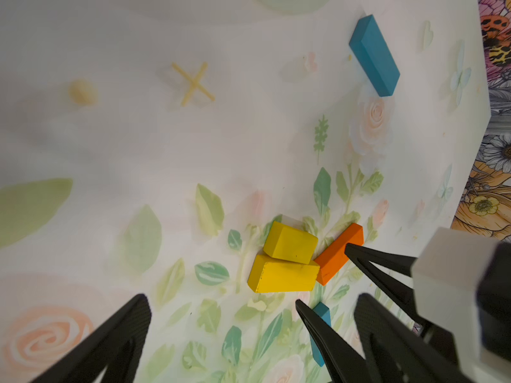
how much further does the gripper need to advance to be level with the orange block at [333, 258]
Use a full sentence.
To be level with the orange block at [333, 258], the gripper must still advance 133 mm.
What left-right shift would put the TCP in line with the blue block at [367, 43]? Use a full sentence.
The left/right gap between the gripper fingers and the blue block at [367, 43] measures 116 mm right.
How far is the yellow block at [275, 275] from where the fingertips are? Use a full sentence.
Right now, the yellow block at [275, 275] is 120 mm from the gripper tips.
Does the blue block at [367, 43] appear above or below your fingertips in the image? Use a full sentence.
The blue block at [367, 43] appears above the fingertips in the image.
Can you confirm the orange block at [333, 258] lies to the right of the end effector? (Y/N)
Y
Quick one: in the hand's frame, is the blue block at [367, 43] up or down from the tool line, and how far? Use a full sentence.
In the eye-in-hand camera, the up/down gap between the gripper's aim and the blue block at [367, 43] is 111 mm up.
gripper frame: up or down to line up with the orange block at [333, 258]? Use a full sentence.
To aim directly at the orange block at [333, 258], the end effector must shift, in its own frame, down.
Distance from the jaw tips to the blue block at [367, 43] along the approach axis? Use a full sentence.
For the fingertips to be even with the blue block at [367, 43], the arm must advance 199 mm.
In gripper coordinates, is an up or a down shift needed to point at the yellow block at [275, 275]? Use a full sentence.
In the tool frame, pointing straight at the yellow block at [275, 275] requires the gripper to move down.
